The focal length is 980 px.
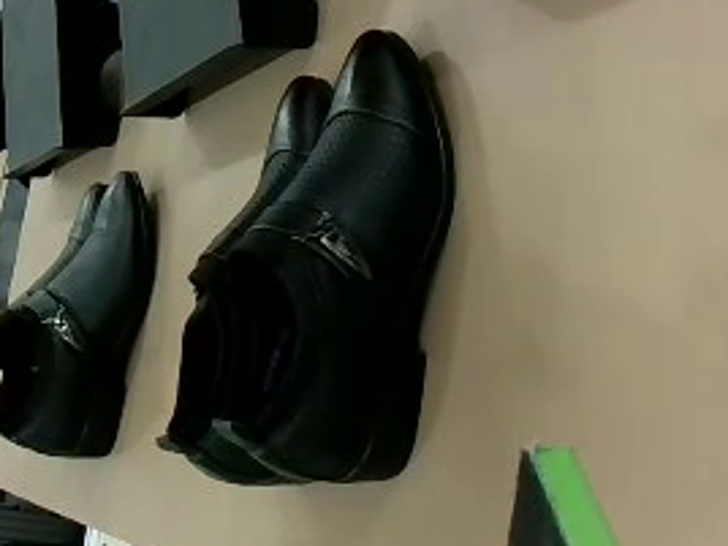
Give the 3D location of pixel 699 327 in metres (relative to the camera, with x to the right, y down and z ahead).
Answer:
(0.141, 0.024, 0.397)

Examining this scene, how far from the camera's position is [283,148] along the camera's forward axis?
24.31 inches

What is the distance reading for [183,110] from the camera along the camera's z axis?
2.912 ft

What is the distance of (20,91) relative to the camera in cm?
109.9

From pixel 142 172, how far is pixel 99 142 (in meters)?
0.109

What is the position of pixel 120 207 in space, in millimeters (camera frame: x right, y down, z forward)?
(-221, -59, 876)

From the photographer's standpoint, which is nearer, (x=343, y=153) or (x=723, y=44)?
(x=723, y=44)

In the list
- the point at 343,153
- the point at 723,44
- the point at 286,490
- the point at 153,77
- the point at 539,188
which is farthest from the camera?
the point at 153,77

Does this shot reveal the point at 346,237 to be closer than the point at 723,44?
No

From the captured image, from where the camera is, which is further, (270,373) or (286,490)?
(286,490)

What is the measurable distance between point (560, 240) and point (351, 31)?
0.896ft

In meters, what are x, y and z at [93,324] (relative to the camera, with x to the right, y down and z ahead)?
(-0.234, 0.047, 0.833)

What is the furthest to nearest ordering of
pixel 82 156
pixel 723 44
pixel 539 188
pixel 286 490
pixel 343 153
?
1. pixel 82 156
2. pixel 286 490
3. pixel 343 153
4. pixel 539 188
5. pixel 723 44

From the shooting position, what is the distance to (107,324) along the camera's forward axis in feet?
2.761

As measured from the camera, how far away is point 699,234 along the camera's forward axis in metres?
0.405

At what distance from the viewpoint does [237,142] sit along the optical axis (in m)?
0.785

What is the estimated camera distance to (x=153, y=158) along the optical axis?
0.927 m

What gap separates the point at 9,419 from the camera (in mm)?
839

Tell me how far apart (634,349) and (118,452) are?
0.557m

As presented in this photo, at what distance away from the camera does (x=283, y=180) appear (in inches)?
23.35

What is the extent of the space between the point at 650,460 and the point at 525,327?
10.4cm

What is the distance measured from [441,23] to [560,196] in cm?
16.5

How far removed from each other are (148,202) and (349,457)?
17.74 inches
